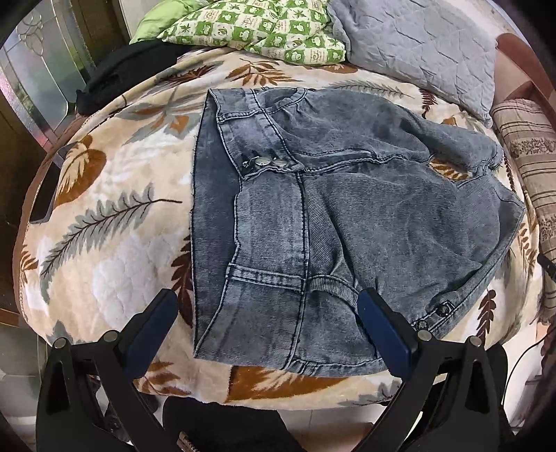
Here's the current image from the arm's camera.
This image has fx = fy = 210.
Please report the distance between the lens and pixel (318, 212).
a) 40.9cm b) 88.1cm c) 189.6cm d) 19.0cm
d
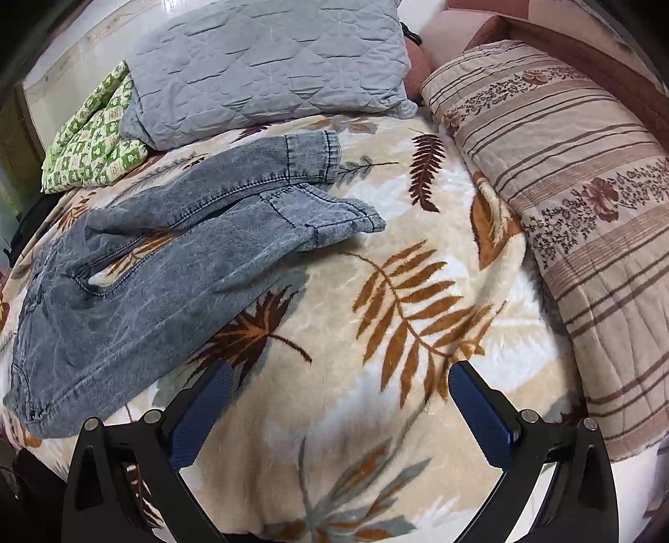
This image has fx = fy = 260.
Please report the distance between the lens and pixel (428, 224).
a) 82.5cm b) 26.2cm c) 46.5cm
b
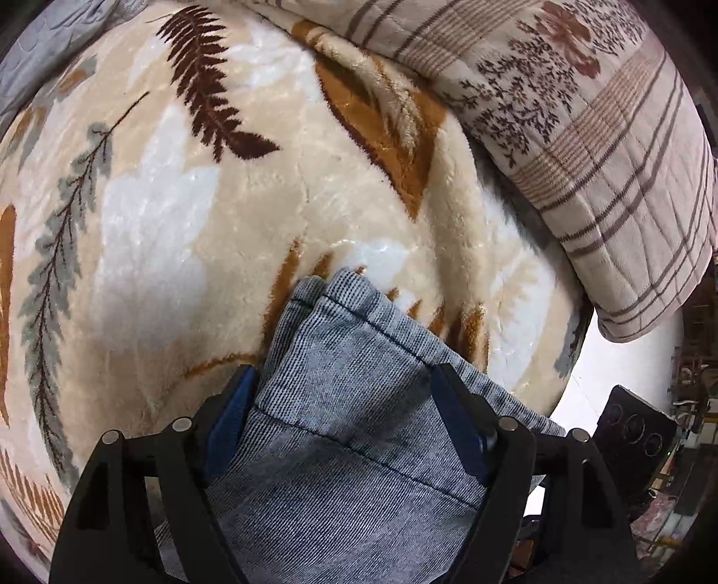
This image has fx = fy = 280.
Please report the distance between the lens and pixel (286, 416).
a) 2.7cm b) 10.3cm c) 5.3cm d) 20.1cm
b
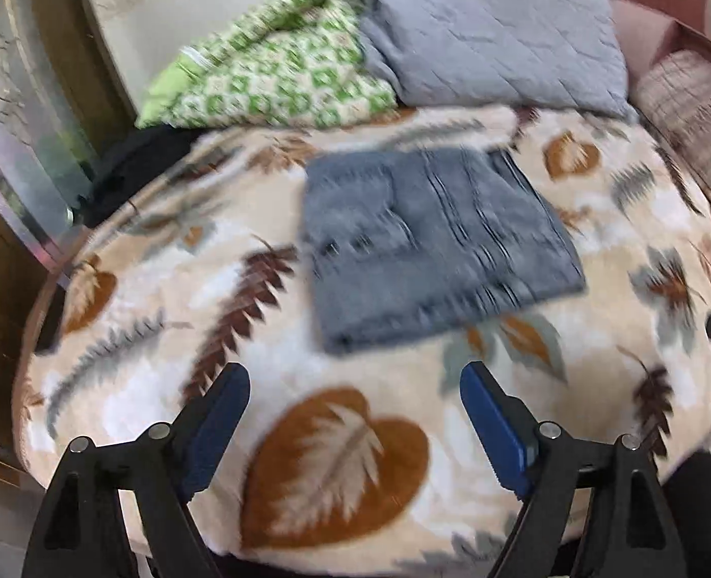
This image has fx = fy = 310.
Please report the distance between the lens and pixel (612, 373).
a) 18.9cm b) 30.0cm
a
